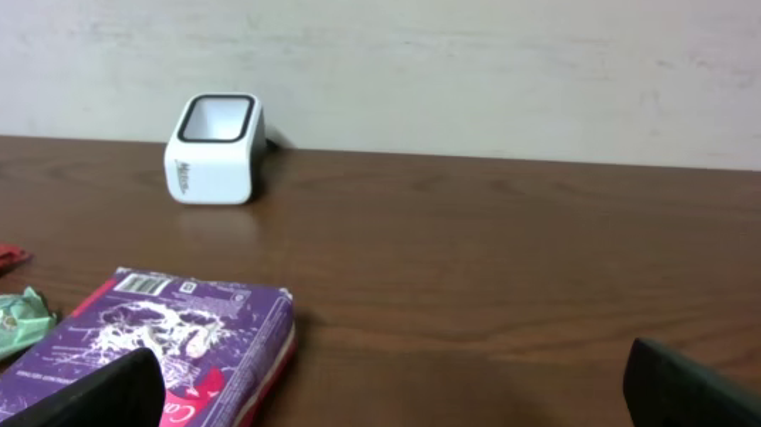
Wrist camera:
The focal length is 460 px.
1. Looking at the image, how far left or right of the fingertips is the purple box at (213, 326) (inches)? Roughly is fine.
4 in to the left
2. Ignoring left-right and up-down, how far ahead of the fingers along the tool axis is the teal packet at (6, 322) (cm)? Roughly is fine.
around 17 cm
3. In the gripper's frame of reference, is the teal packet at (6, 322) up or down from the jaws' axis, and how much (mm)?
112 mm down
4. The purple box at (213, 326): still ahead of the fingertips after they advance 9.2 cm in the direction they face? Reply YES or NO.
YES
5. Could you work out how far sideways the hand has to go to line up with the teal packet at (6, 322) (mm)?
245 mm to the left
